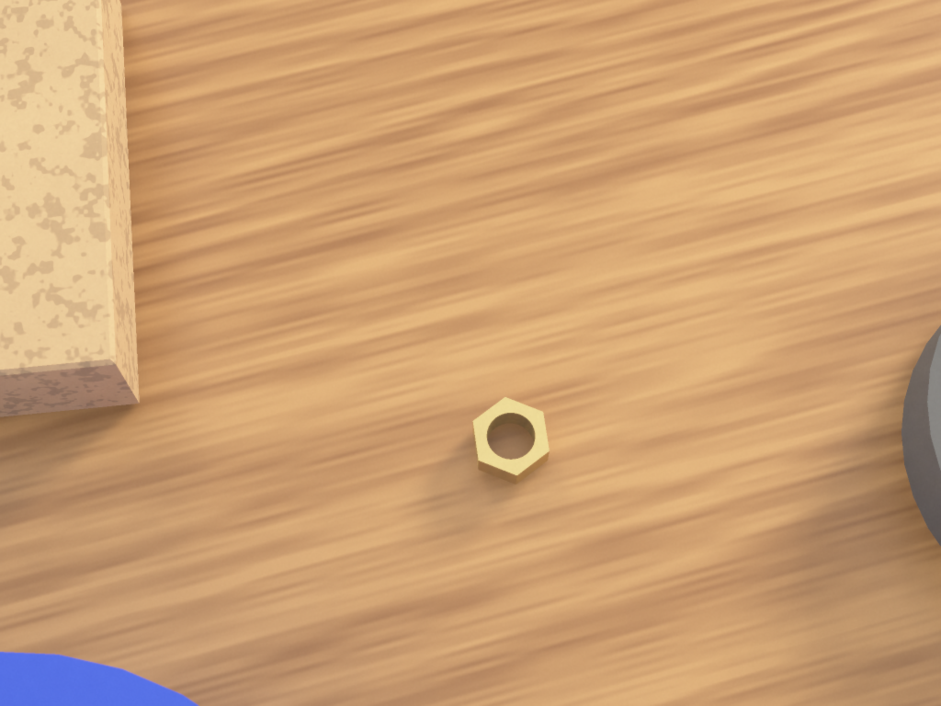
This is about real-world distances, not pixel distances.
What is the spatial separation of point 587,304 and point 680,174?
33mm

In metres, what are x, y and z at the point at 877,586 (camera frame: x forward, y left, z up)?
(0.311, -0.073, -0.042)

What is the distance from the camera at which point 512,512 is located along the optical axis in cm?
31.5

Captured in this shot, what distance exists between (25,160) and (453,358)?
0.280ft

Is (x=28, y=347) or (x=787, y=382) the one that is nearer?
(x=28, y=347)

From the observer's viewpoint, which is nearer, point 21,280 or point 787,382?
point 21,280

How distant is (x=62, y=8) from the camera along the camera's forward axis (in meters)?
0.320

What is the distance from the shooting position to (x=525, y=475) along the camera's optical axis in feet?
1.035

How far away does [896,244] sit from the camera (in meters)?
0.332

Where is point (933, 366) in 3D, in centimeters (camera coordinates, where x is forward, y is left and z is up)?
(30.4, -8.1, -0.2)

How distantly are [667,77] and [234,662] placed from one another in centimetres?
14.0

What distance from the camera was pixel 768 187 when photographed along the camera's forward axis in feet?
1.102

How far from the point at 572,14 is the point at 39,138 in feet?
0.354

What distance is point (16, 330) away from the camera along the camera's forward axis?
30.0cm

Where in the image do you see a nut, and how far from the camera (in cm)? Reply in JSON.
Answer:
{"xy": [519, 417], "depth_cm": 31.6}

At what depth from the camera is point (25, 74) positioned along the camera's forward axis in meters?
0.316

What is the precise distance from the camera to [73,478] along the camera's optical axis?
0.317 m
